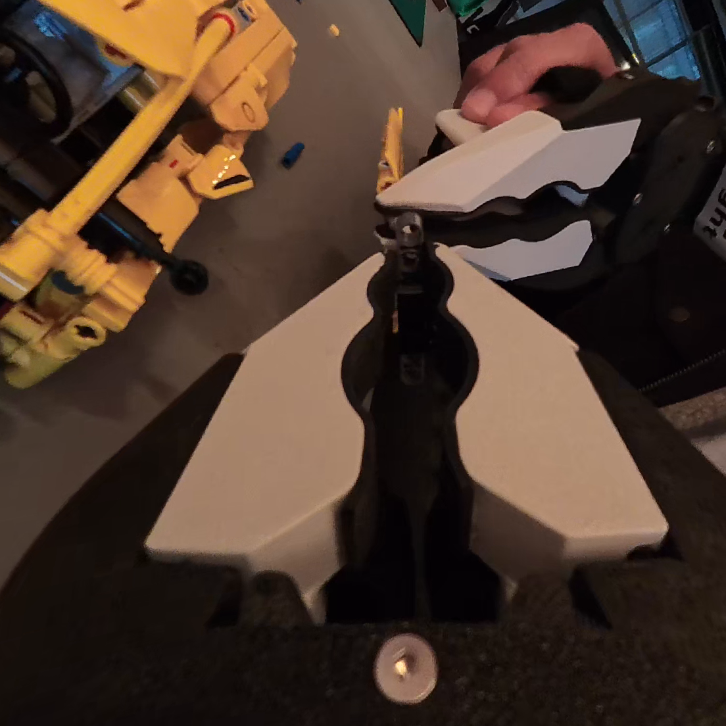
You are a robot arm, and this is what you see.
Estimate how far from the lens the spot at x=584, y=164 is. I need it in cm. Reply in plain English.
Relative to the camera, the spot at x=584, y=164 sits at a depth of 17.3 centimetres.

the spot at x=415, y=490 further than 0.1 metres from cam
Yes

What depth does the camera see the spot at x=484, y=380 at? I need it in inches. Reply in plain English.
From the viewpoint of this photo, the spot at x=484, y=380 is 3.5 inches away.

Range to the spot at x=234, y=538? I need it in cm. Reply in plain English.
The distance from the camera to the spot at x=234, y=538 is 7.0 centimetres.

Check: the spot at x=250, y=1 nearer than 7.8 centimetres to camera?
No

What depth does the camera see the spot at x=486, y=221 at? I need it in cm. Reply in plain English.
Along the camera's viewing axis, the spot at x=486, y=221 is 18.1 centimetres out.

